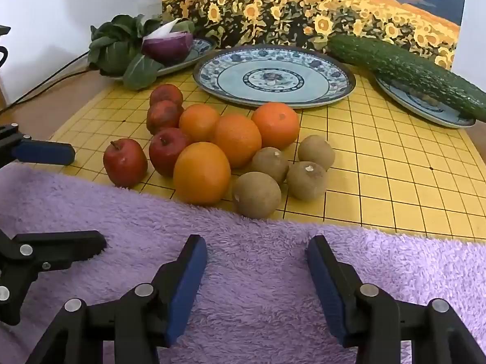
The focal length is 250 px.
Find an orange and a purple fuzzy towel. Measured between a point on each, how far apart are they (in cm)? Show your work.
Orange: pixel (202, 170), depth ≈ 13.3 cm
Purple fuzzy towel: pixel (257, 362), depth ≈ 8.3 cm
Offset in the image plane ≈ 8.5 cm
Depth offset = 13.3 − 8.3 = 5.0 cm
Total distance = √(offset in the image plane² + depth offset²) = √(8.5² + 5.0²) = 9.9 cm
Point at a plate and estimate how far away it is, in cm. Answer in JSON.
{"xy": [257, 74], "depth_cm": 27.6}
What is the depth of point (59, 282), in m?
0.098
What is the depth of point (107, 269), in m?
0.108
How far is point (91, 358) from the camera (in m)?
0.044
